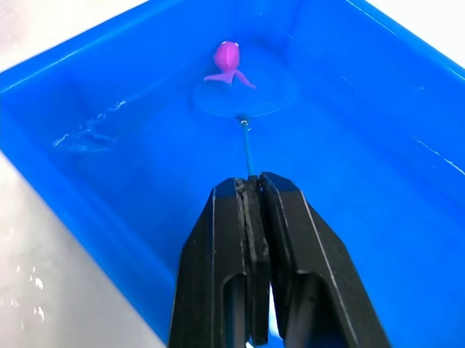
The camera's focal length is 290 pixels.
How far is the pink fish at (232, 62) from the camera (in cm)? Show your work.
Actual size ≈ 2.6 cm
Edges: (229, 83), (236, 43)
Size in the image = sqrt((236 - 229)^2 + (83 - 43)^2) = 41 px
Distance from the camera = focal length * actual size / size in the image = 290 * 2.6 / 41 = 18.4 cm
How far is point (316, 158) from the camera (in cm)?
18.7
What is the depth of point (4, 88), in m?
0.117
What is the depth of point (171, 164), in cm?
17.1
